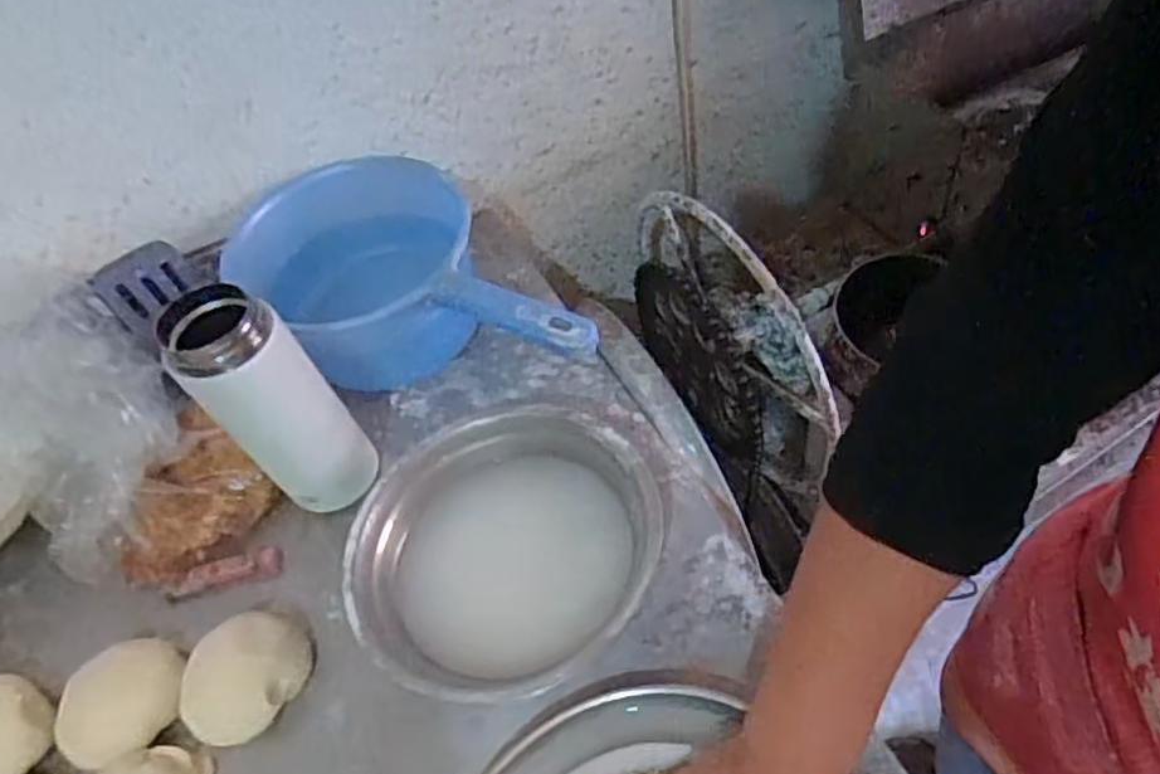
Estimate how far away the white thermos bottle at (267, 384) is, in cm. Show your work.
Opposite edges: (177, 298), (367, 492)
Physical size ≈ 17.5 cm
Apparent size = √((367 − 177)² + (492 − 298)²) = 272 px
Focal length ≈ 790 px
Distance = focal length × physical size / apparent size = 790 × 17.5 / 272 = 50.8 cm
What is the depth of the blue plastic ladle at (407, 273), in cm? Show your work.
Opposite edges: (221, 252), (597, 343)
Physical size ≈ 30.0 cm
Apparent size = √((597 − 221)² + (343 − 252)²) = 387 px
Distance = focal length × physical size / apparent size = 790 × 30.0 / 387 = 61.2 cm
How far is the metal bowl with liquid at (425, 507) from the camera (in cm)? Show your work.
Opposite edges: (344, 551), (662, 551)
Physical size ≈ 20.6 cm
Apparent size = 662 − 344 = 318 px
Distance = focal length × physical size / apparent size = 790 × 20.6 / 318 = 51.2 cm
